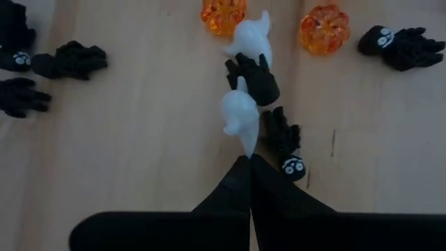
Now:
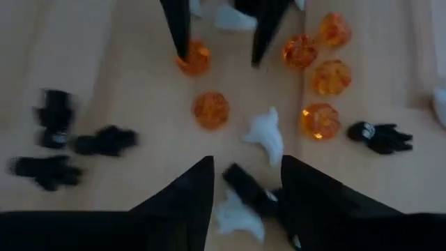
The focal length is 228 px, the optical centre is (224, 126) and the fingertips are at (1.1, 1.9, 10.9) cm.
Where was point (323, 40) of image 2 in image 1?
out of view
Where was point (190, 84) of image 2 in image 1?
out of view
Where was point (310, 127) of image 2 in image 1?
[309, 36]
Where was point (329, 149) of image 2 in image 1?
[332, 67]
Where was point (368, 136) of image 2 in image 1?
[383, 43]
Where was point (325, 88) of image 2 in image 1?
out of view
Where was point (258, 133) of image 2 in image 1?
[241, 42]
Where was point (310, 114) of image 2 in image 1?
[310, 19]
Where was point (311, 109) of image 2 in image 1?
[312, 12]
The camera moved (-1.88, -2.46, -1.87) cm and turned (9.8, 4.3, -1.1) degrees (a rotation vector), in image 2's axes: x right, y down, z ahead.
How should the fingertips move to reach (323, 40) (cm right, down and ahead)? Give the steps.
Same point in image 1: out of view, so can't triangulate
Estimated depth ≈ 15.5 cm
Right of the camera = (x − centre x) × depth / focal length = (323 − 224) × 15.5 / 228 = 6.7 cm
Down from the camera = (y − centre y) × depth / focal length = (40 − 126) × 15.5 / 228 = -5.8 cm
Offset = (right, down, depth) − fingertips = (6.7, -5.8, 15.5) − (1.1, 1.9, 10.9) = (5.6, -7.7, 4.6) cm
Between the fingers? no
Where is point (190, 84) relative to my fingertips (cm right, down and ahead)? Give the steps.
Same point in image 1: out of view, so can't triangulate
Estimated depth ≈ 15.3 cm
Right of the camera = (x − centre x) × depth / focal length = (190 − 224) × 15.3 / 228 = -2.3 cm
Down from the camera = (y − centre y) × depth / focal length = (84 − 126) × 15.3 / 228 = -2.8 cm
Offset = (right, down, depth) − fingertips = (-2.3, -2.8, 15.3) − (1.1, 1.9, 10.9) = (-3.4, -4.7, 4.4) cm
Between the fingers? no
